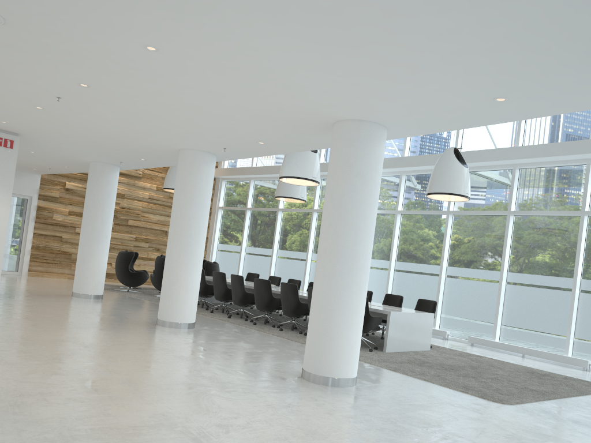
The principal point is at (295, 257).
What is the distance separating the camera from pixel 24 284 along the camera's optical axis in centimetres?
1287

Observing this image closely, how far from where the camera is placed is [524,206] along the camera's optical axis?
11678 mm

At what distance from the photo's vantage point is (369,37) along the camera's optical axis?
385cm

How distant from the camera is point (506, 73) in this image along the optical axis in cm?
418

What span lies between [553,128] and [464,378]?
6881mm

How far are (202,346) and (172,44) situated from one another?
4325mm

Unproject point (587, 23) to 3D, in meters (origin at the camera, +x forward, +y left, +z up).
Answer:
(3.28, -1.87, 1.50)

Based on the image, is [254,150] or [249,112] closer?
[249,112]

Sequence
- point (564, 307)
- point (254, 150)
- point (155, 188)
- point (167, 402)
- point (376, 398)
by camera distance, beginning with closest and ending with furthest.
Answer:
point (167, 402), point (376, 398), point (254, 150), point (564, 307), point (155, 188)

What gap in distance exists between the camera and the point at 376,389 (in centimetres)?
602

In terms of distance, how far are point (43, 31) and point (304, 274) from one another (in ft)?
40.5

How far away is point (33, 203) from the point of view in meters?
15.4

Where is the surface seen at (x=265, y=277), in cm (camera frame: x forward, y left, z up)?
(1774, 103, -70)

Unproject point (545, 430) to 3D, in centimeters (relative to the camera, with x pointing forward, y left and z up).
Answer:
(513, -251, -174)

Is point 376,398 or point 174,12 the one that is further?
point 376,398

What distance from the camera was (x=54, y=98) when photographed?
669cm

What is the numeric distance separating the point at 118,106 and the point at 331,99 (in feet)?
9.89

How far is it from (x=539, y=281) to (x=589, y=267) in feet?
3.40

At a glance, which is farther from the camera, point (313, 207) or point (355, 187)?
point (313, 207)

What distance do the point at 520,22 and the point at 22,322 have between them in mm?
7272

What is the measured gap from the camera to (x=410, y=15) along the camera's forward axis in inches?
136

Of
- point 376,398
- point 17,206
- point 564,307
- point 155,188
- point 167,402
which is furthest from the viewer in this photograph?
point 155,188

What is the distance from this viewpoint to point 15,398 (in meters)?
4.06
